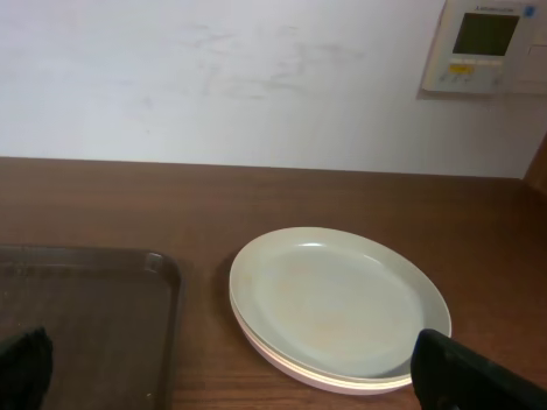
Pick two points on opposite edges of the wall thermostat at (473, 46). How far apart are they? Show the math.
True size ≈ 14.7 cm
Edges: (432, 44), (528, 49)
Size in pixels = √((528 − 432)² + (49 − 44)²) = 96 px
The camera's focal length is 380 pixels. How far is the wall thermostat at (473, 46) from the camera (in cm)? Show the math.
Distance = focal length × true size / size in pixels = 380 × 14.7 / 96 = 58.2 cm
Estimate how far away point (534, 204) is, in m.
0.576
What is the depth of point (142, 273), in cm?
37.4
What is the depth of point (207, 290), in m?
0.362
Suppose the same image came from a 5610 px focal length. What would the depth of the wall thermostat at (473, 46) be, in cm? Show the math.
Distance = focal length × true size / size in pixels = 5610 × 14.7 / 96 = 859.0 cm
